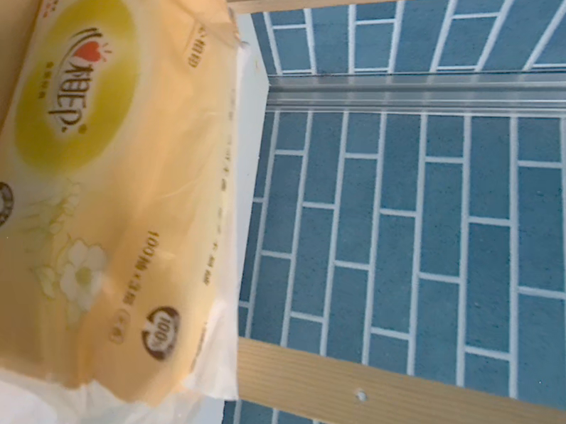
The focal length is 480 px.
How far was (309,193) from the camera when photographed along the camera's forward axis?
0.615m

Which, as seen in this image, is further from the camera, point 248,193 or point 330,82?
point 330,82

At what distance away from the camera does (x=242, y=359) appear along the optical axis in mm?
186

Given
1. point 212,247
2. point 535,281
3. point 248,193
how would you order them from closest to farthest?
point 212,247
point 248,193
point 535,281

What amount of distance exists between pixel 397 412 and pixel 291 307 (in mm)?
413

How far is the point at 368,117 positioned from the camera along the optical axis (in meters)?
0.634

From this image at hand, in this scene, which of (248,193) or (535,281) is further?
(535,281)

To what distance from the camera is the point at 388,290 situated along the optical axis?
0.590m

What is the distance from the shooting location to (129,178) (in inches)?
4.13

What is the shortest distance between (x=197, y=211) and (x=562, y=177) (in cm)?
57.5

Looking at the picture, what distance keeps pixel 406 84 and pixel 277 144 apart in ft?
0.500

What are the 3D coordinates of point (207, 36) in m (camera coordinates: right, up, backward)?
(-0.021, 0.046, -0.132)

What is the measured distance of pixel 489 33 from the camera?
549 millimetres

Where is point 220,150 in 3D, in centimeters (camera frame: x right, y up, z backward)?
(-1.7, 1.5, -12.7)

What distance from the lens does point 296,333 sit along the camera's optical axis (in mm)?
585

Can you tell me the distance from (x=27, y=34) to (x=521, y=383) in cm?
56.3

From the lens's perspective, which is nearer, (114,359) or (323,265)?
(114,359)

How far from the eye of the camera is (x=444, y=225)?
1.987 feet

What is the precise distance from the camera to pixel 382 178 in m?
0.617

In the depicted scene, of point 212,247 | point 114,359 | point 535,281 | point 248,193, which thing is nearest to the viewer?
point 114,359

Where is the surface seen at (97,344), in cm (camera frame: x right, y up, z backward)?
(-3.8, -2.6, -9.5)

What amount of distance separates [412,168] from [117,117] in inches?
21.32

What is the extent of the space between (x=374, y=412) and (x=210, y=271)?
9.0 cm
